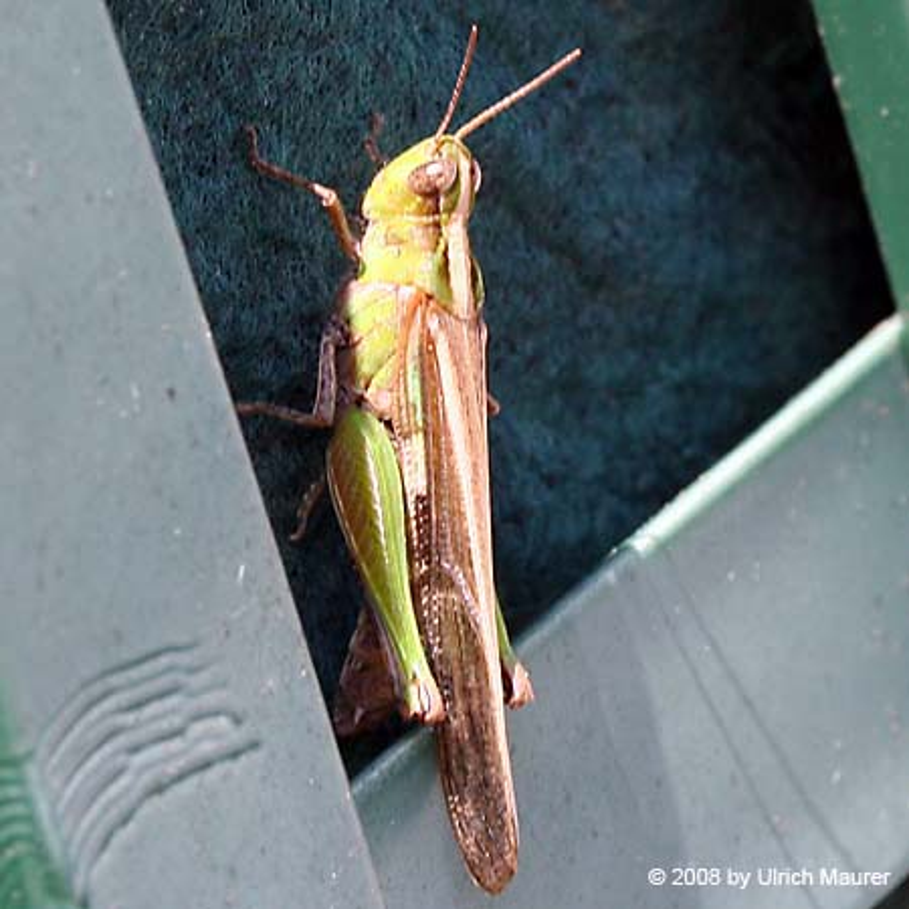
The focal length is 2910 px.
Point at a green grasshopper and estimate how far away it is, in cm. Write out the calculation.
Pixel: (421, 475)
Edges: (475, 27), (487, 887)
Span in pixels = sqrt((487 - 475)^2 + (887 - 27)^2) = 860 px
Actual span: about 5.0 cm
Distance = focal length * actual span / span in pixels = 2910 * 5.0 / 860 = 16.9 cm
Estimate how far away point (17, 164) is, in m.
0.131
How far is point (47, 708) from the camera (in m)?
0.130
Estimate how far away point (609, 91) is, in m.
0.199
